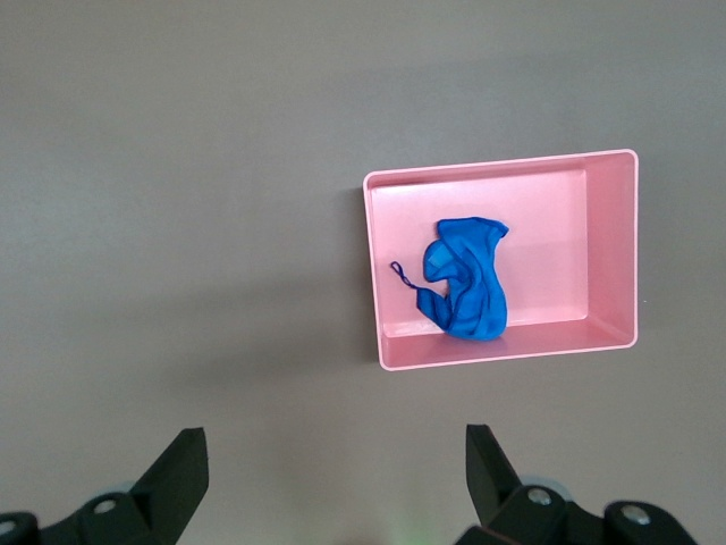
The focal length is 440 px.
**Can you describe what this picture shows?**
A crumpled blue piece of fabric with a small loop lies in a pink rectangular bin on a plain grey surface, with black gripper fingers visible at the bottom edge.

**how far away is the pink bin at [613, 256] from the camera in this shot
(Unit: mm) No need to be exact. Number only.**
566

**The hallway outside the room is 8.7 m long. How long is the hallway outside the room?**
8.7 m long.

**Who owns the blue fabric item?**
I can't tell from the photo who owns it.

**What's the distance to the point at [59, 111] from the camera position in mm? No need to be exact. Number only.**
589

